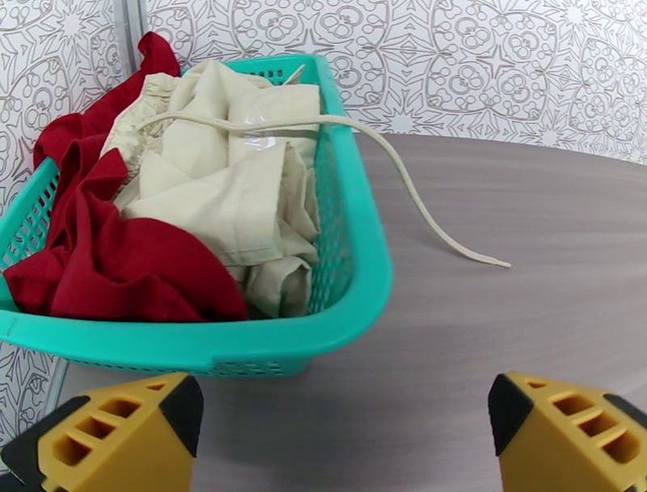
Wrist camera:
What depth would a depth sensor at the camera report for the teal basket at x=364, y=267?
13 centimetres
Which of these is closer to the viewer: the dark red shirt at x=122, y=260 or the cream garment at x=234, y=185?
the dark red shirt
What's the straight distance from the dark red shirt at x=122, y=260 over to the teal basket at x=364, y=267?
11 centimetres
I'm wondering how far the table at x=526, y=243 is from the surface at x=128, y=238.
33 centimetres
Estimate the camera's range to the table at x=526, y=243.
29 centimetres
Given 70 centimetres, is the surface at x=136, y=33 nearer the camera than that? True or false?
true
At what distance from the camera does the surface at x=602, y=129 appear?
40 centimetres
As seen in the photo, which lies farther from the camera: the surface at x=157, y=442 or the surface at x=128, y=238?
the surface at x=128, y=238
